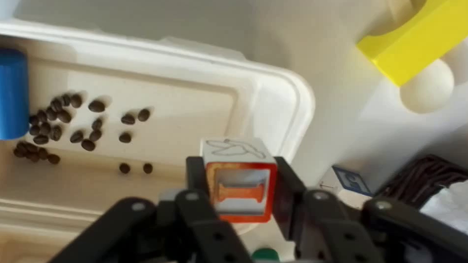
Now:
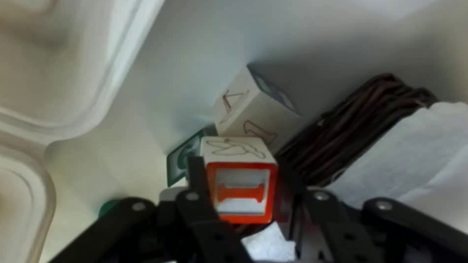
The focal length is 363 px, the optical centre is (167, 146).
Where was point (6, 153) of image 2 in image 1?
hidden
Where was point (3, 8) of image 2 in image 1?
hidden
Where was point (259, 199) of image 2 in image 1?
moved
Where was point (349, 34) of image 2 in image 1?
[393, 139]
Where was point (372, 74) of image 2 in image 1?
[416, 154]
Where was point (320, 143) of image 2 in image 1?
hidden
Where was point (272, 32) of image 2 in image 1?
[342, 149]
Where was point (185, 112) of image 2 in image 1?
hidden
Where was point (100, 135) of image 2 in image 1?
hidden
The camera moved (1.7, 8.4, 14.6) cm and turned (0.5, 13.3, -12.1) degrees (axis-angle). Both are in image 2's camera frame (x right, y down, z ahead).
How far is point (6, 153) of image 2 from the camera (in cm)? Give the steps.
Same point in image 1: hidden, so can't triangulate
Depth ≈ 15.5 cm
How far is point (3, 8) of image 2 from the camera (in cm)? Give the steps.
Same point in image 1: hidden, so can't triangulate
Depth ≈ 16.4 cm
